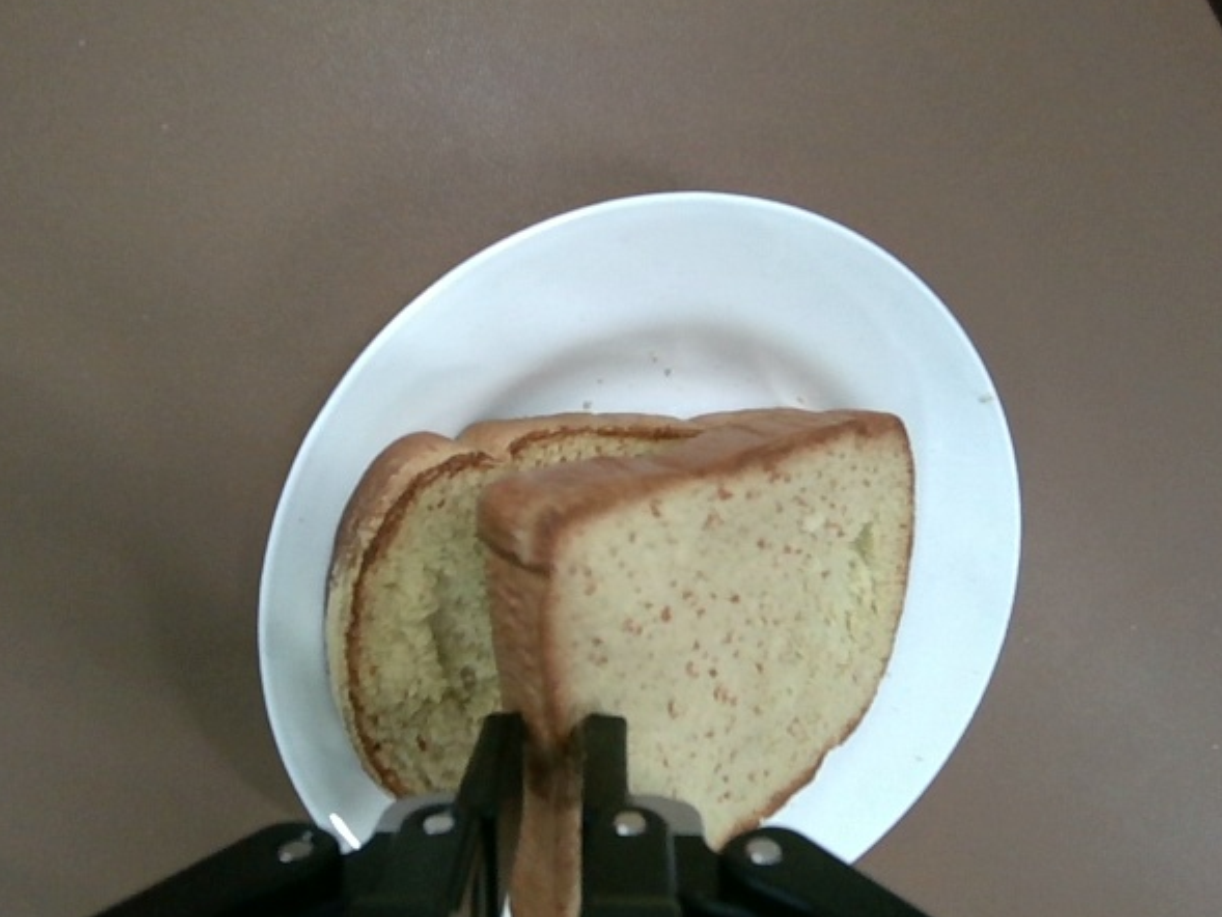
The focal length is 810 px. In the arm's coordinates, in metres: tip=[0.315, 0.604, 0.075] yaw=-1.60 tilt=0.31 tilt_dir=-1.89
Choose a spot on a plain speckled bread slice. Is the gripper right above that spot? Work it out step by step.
Plain speckled bread slice: pixel (702, 590)
Going straight down, the gripper lands at: (560, 766)
Gap right in the picture ≈ 0.035 m
Gap up in the picture ≈ 0.031 m
Picture right, in the arm's axes = (cos(yaw), sin(yaw)) = (cos(-1.60), sin(-1.60)) = (-0.029, -1.000)
Picture up, in the arm's axes = (-sin(yaw), cos(yaw)) = (1.000, -0.029)
Move = gap right × picture right + gap up × picture up = 0.035 × (-0.029, -1.000) + 0.031 × (1.000, -0.029) = (0.030, -0.036) m
Target = tip + move = (0.315, 0.604) + (0.030, -0.036) = (0.345, 0.568) m
Distance to move = √(0.030² + (-0.036)²) = 0.047 m
Lined up (within 0.02 m)? 0.047 ≥ 0.02, so no
